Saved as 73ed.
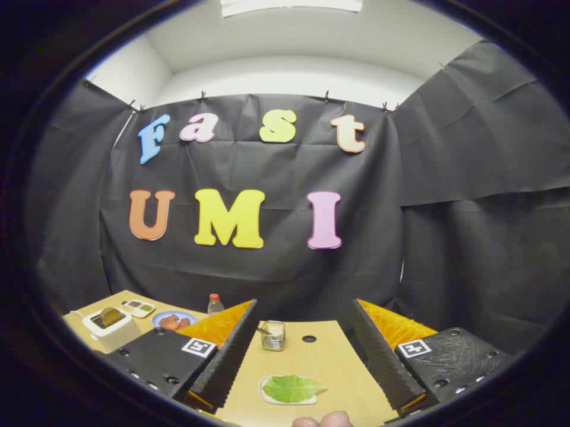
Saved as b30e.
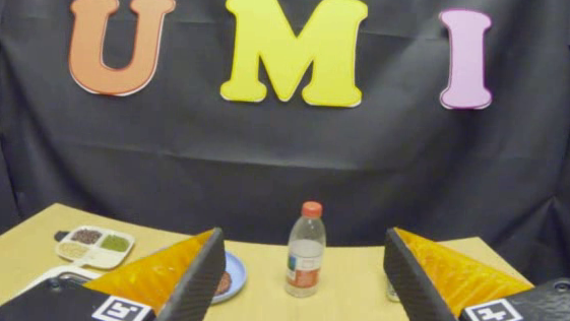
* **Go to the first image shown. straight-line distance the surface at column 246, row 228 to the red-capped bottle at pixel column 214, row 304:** 46.0cm
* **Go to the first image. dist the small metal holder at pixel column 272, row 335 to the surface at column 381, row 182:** 93.2cm
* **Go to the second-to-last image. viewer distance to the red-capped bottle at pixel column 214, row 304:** 54.3cm
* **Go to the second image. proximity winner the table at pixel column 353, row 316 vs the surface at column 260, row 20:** The table at pixel column 353, row 316
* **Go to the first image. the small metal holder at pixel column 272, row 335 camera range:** 49.8cm
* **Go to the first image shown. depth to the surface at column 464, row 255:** 44.4cm
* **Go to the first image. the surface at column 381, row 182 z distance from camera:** 89.0cm
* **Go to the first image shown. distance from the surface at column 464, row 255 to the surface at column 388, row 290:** 49.3cm
